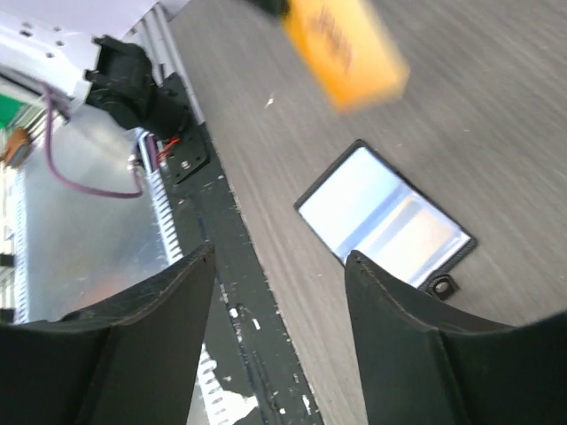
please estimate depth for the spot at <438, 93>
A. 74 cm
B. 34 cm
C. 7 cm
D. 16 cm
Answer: B
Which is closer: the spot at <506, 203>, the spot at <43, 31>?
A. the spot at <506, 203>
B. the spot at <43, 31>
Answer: A
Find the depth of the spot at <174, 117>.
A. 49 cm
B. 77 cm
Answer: A
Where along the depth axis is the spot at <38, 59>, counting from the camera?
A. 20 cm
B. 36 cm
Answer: B
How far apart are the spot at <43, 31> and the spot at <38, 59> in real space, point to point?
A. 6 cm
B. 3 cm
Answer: B
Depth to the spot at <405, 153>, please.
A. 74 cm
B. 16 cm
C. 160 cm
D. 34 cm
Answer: D
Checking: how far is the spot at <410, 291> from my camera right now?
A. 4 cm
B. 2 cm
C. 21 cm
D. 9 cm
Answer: D
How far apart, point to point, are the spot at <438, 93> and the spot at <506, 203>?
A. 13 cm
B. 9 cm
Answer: A
